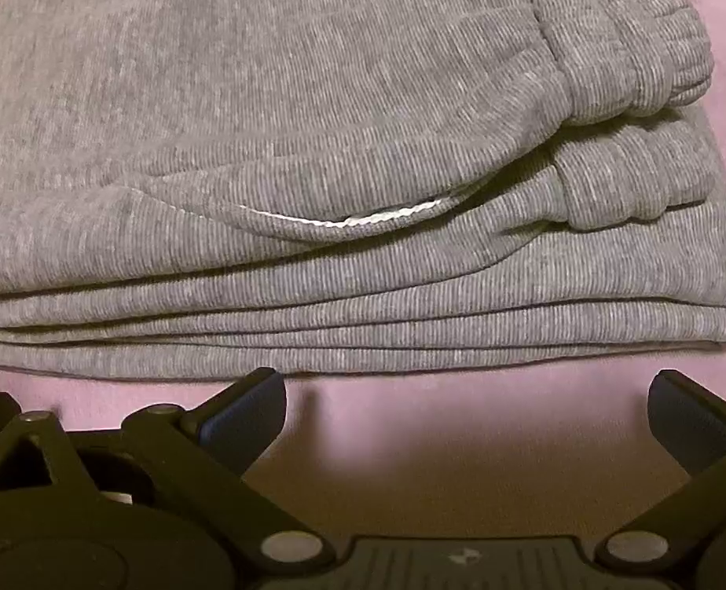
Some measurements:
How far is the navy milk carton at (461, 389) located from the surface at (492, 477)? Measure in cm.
no navy milk carton in view
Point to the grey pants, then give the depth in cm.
(302, 113), 17.5 cm
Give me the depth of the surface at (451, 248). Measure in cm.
approximately 15.6 cm
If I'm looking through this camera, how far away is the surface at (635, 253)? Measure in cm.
approximately 15.3 cm
